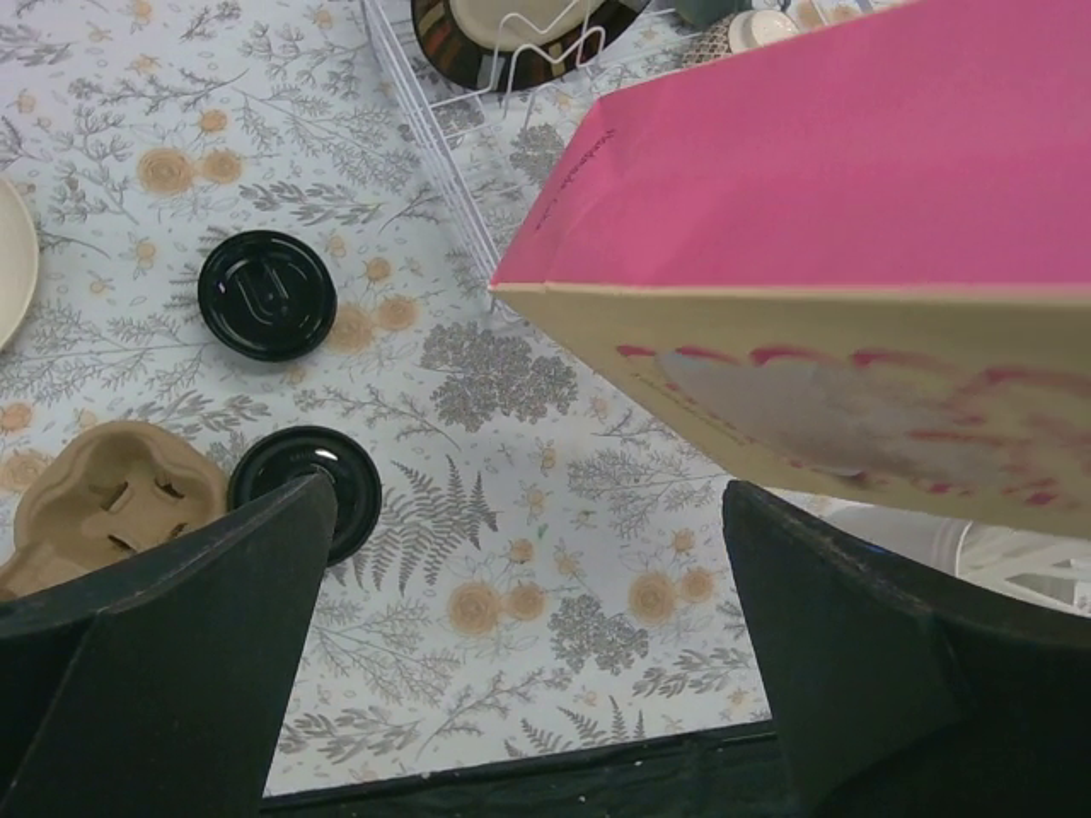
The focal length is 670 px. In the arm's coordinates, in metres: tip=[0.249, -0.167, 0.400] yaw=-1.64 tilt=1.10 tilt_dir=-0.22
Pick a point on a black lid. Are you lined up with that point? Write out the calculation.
Black lid: pixel (266, 297)
Going straight down, the gripper lands at: (390, 533)
Offset right in the image ≈ -0.099 m
Offset up in the image ≈ 0.164 m
Image right, in the arm's axes = (cos(yaw), sin(yaw)) = (cos(-1.64), sin(-1.64)) = (-0.069, -0.998)
Image up, in the arm's axes = (-sin(yaw), cos(yaw)) = (0.998, -0.069)
Move = offset right × image right + offset up × image up = -0.099 × (-0.069, -0.998) + 0.164 × (0.998, -0.069) = (0.171, 0.087) m
Target = tip + move = (0.249, -0.167) + (0.171, 0.087) = (0.420, -0.080) m
Length of the move = √(0.171² + 0.087²) = 0.192 m
Lined up (within 0.02 m)? 0.192 ≥ 0.02, so no
